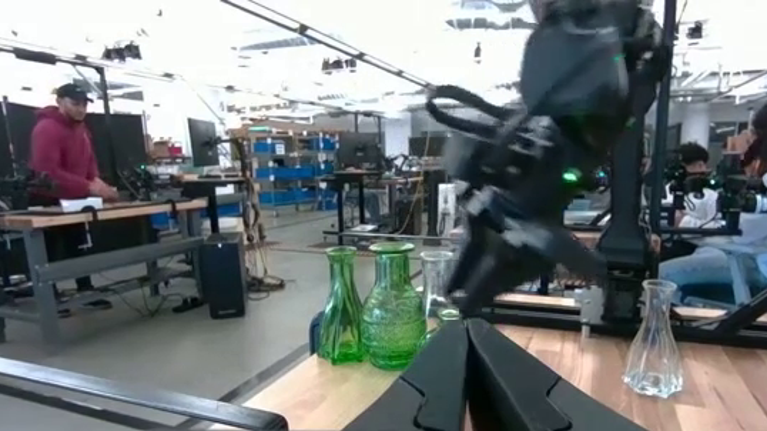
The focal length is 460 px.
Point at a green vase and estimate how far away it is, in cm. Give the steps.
Position in the image: (391, 311)
Edge pixels: (393, 243), (393, 368)
Size in pixels = 368 - 243 = 125 px
Real size ~ 13.8 cm
Distance from the camera = focal length * real size / size in pixels = 460 * 13.8 / 125 = 50.8 cm
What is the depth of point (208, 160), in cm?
426.4
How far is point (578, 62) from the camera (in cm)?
27.8
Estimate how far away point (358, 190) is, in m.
5.187
